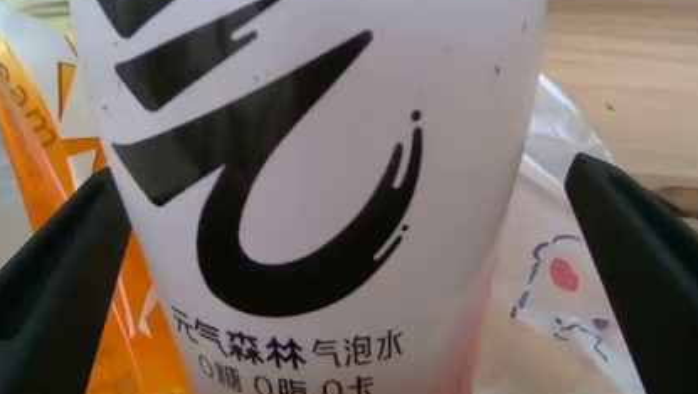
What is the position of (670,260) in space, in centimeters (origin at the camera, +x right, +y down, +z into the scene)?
(5.3, 1.0, 9.3)

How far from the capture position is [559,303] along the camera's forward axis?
0.167m

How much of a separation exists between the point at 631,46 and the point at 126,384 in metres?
0.336

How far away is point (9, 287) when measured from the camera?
0.257 feet

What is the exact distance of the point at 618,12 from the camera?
337 millimetres

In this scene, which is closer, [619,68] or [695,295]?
[695,295]

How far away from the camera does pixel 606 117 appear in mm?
365

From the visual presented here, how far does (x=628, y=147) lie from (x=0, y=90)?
362 mm

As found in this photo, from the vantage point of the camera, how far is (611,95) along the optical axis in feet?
1.177

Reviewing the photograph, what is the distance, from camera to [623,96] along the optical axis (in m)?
0.357

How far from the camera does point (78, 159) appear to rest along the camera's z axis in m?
0.123

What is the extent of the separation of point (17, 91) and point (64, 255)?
48 mm

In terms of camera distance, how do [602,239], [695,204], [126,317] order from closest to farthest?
1. [602,239]
2. [126,317]
3. [695,204]

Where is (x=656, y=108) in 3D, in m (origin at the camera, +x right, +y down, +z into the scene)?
(0.193, -0.055, 0.353)

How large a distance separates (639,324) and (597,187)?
0.030m

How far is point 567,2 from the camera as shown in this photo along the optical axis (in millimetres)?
343

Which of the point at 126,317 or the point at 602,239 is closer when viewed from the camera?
the point at 602,239
